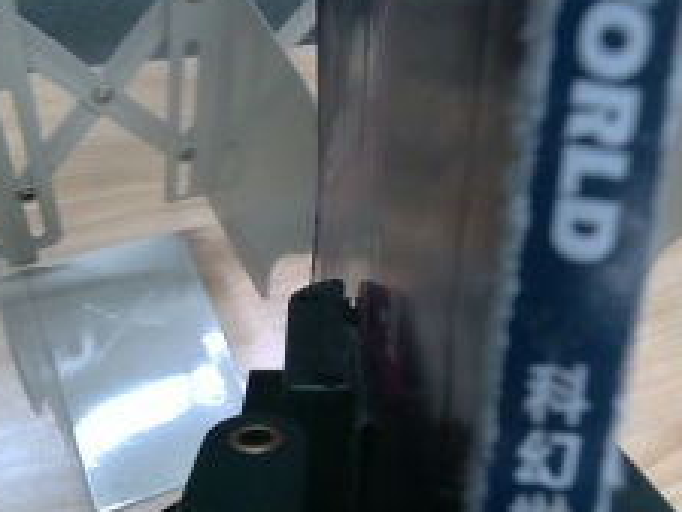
(1) How far into the scene is the flat base plate at (119, 359), counting from the camera? Reply in plain English.
Solution: I'd estimate 317 millimeters.
(2) What depth would a depth sensor at the camera report for the blue title strip at (559, 313)? Reply in plain English.
Solution: The camera is 40 millimeters from the blue title strip at (559, 313).
(3) How far does the spot at pixel (128, 268) lie from the point of view of this shot? Reply in plain English.
Solution: About 347 millimeters from the camera.
(4) Give me the direct distance from the blue title strip at (559, 313) to the flat base plate at (119, 359). Reply in plain English.
Solution: My estimate is 307 millimeters.
